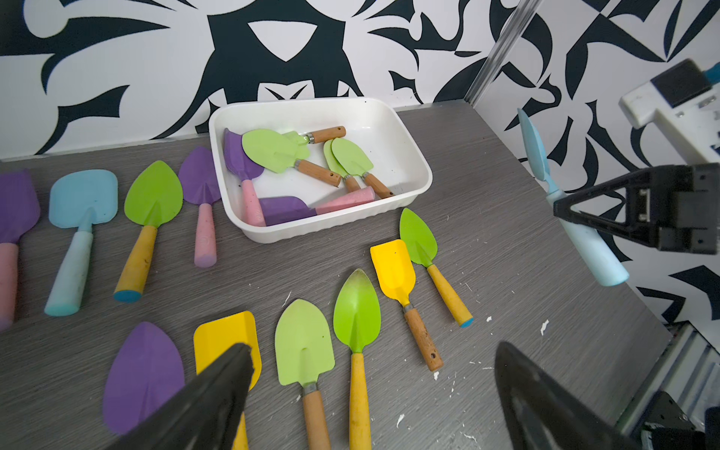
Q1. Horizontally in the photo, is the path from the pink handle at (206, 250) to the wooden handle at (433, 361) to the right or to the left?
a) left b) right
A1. b

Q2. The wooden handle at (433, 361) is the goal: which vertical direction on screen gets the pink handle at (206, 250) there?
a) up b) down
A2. b

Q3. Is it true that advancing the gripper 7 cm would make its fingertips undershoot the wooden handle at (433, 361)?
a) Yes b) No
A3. a

